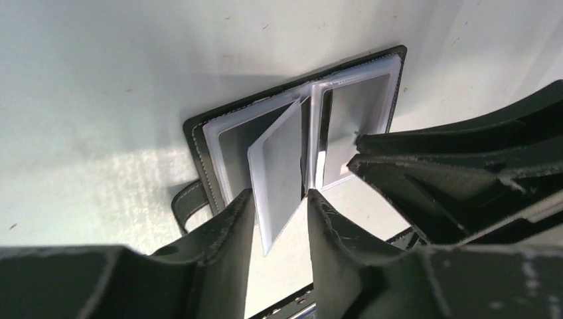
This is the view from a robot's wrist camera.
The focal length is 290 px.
- Give me the depth of point 457,107. Give it in centimetres.
- Approx. 30.5 centimetres.
- Between point 238,220 and point 133,298, what's closest to the camera?
- Point 133,298.
- Work out how far point 29,74 is from the camera's viewpoint. Give it in centimetres.
- Approx. 10.0 centimetres.
